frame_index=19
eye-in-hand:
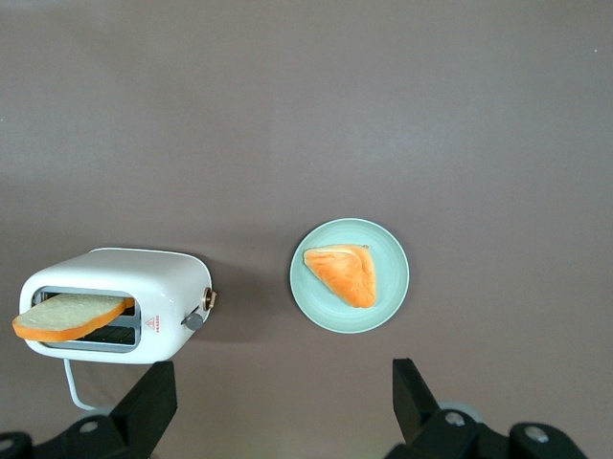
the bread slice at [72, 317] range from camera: 0.448 m
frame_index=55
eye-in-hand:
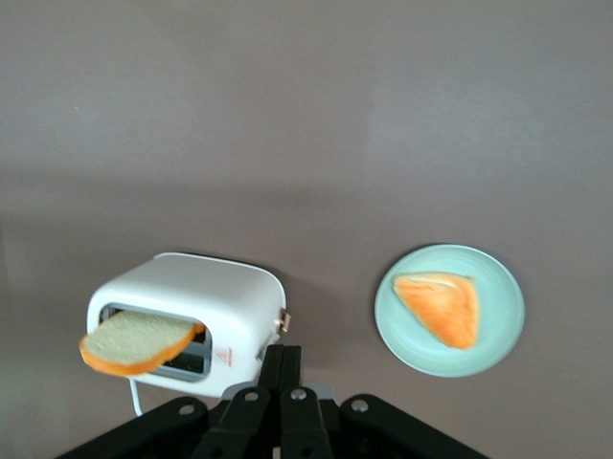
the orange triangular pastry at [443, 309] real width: 0.093 m
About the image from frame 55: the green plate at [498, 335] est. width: 0.206 m
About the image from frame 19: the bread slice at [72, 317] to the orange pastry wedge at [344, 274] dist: 0.379 m
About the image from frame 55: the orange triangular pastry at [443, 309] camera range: 0.498 m
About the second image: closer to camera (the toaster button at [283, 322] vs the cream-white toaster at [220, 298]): The cream-white toaster
